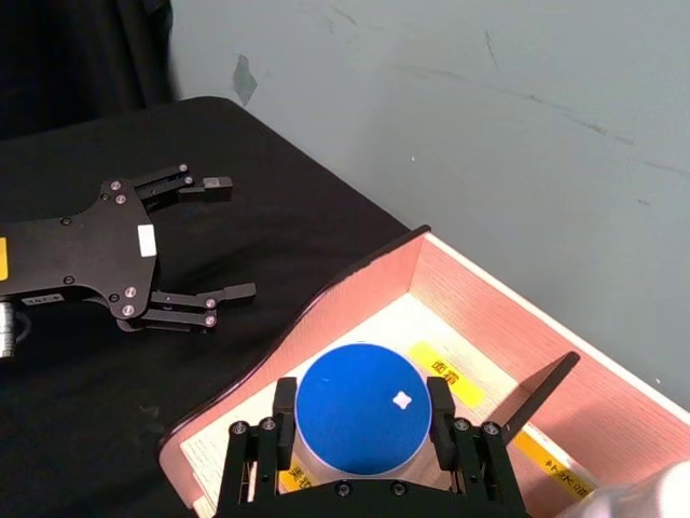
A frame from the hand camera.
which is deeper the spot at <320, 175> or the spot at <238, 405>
spot at <320, 175>

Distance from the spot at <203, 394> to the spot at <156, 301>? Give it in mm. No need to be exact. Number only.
121

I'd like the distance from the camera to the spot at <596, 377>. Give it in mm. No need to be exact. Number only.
211

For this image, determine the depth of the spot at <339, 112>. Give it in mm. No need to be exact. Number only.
509

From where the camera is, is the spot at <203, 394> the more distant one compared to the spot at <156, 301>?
yes

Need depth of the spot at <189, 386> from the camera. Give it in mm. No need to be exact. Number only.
325

